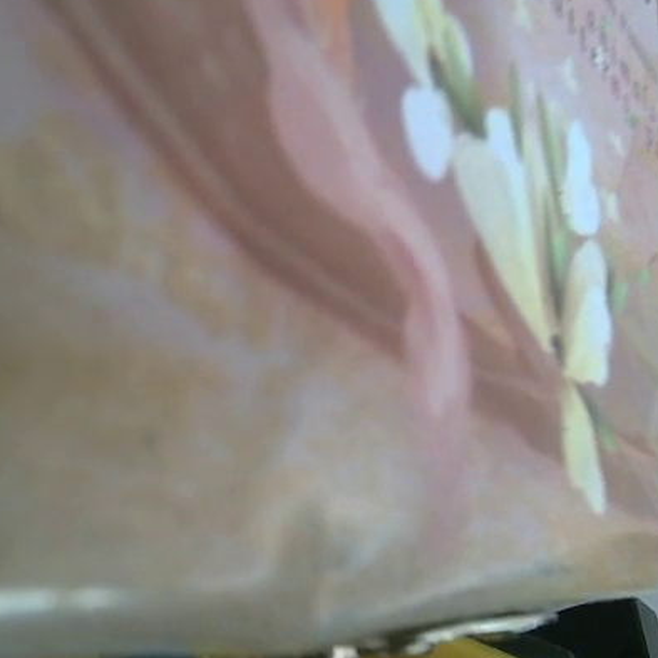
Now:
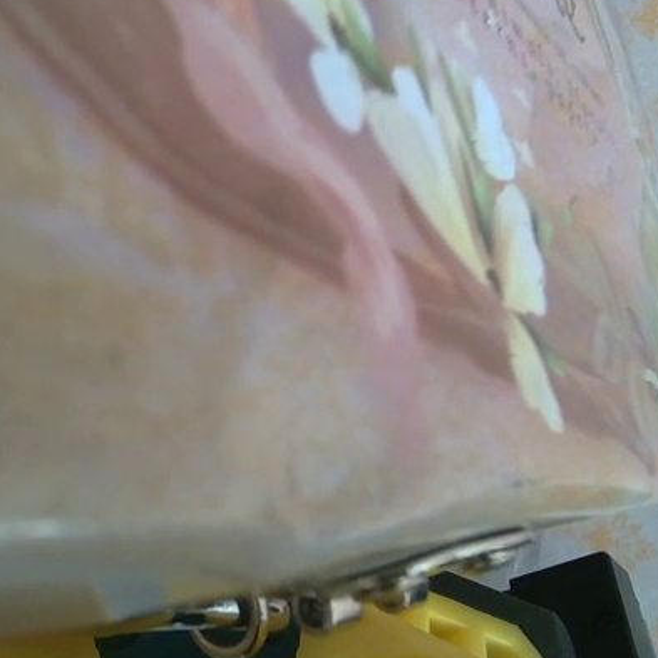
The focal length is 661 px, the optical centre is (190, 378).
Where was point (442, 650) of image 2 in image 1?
moved
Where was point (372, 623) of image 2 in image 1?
moved
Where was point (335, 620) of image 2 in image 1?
moved
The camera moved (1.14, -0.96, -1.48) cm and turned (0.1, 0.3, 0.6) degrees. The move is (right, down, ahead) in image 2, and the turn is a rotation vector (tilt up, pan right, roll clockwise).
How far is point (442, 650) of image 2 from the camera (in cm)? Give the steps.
Same point in image 1: it moved, so can't triangulate
Depth ≈ 7.1 cm
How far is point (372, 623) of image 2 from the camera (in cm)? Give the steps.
Same point in image 1: it moved, so can't triangulate
Depth ≈ 7.8 cm
